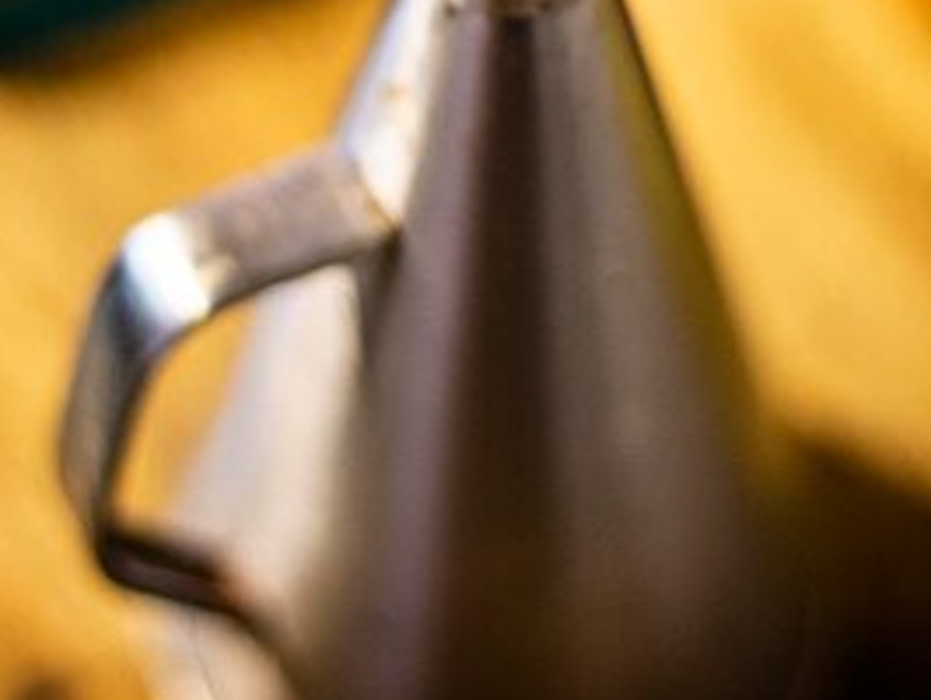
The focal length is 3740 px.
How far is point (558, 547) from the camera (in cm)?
58.4
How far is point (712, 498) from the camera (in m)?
0.609
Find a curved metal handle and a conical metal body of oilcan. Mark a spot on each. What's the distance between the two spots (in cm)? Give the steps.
Curved metal handle: pixel (176, 306), depth ≈ 54.5 cm
Conical metal body of oilcan: pixel (474, 362), depth ≈ 55.9 cm
Gap across the image ≈ 4.4 cm
Depth gap = 55.9 - 54.5 = 1.4 cm
Total distance = sqrt(gap across the image^2 + depth gap^2) = sqrt(4.4^2 + 1.4^2) = 4.6 cm
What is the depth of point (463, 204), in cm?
54.4
